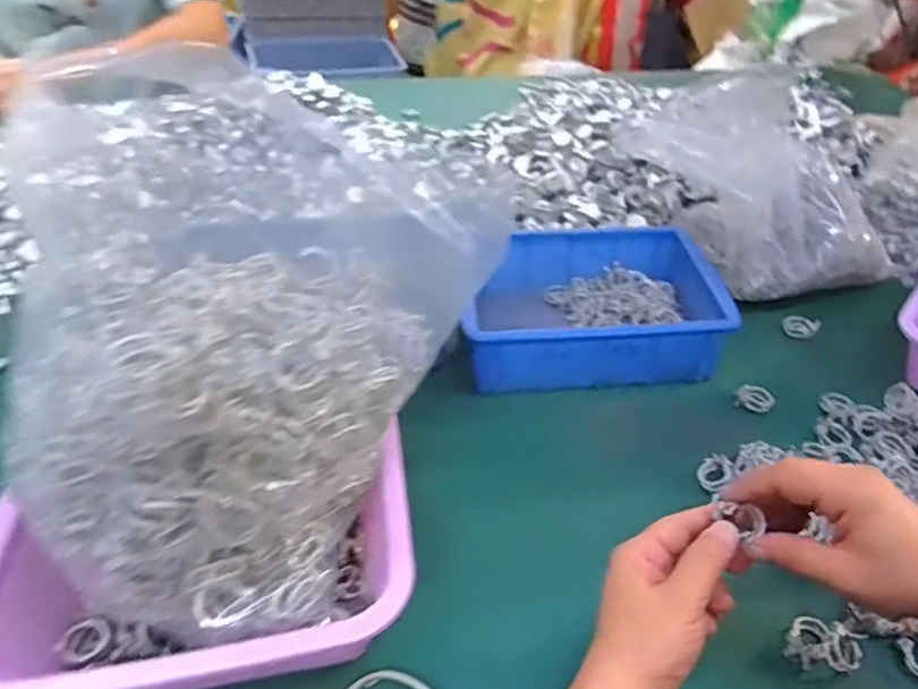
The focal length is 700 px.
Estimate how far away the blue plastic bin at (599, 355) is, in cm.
68.2
